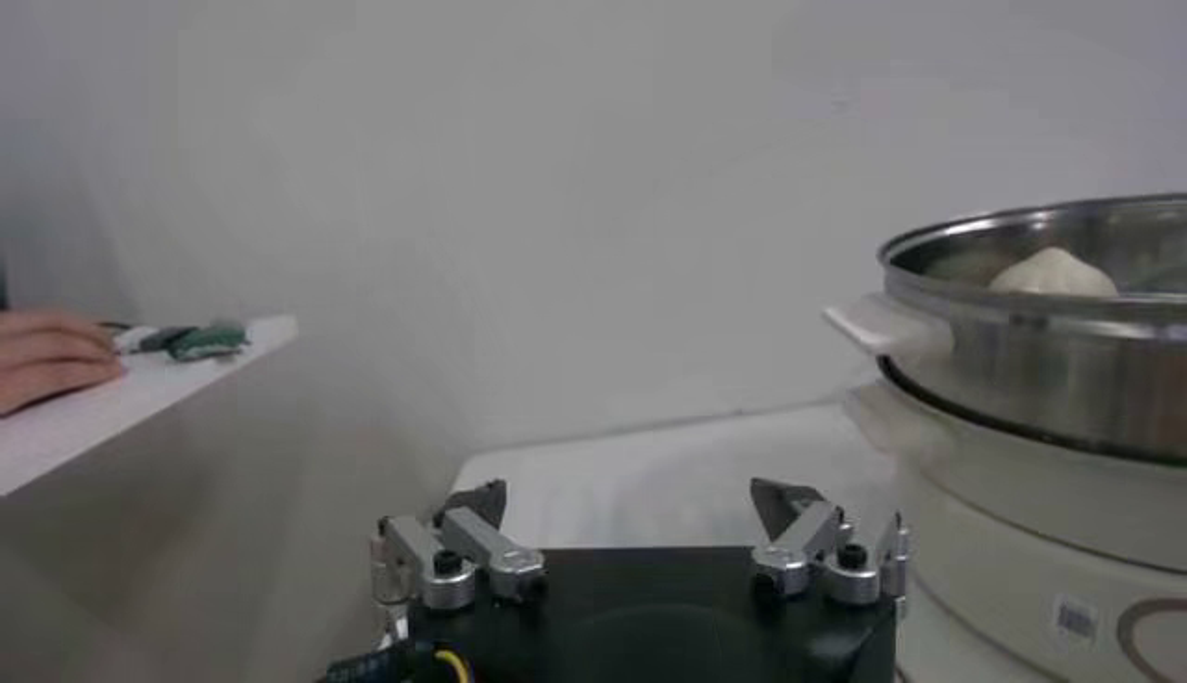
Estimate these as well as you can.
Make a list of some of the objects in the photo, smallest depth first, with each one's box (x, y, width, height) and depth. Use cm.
stainless steel steamer basket: [825, 195, 362, 271], 25.7 cm
white electric steamer pot: [825, 195, 362, 488], 28.3 cm
white steamed bun: [989, 247, 129, 50], 41.3 cm

